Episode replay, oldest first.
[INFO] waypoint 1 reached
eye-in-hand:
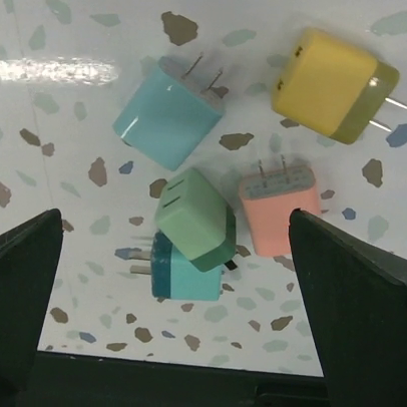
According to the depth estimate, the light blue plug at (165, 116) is 7.7 inches from the camera.
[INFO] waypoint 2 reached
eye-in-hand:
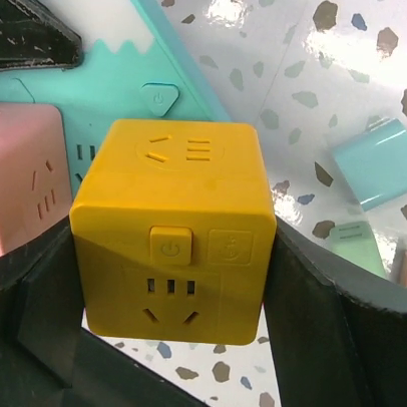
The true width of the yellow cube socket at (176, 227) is 2.2 inches.
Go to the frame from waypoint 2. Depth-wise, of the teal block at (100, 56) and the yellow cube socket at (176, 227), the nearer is the yellow cube socket.
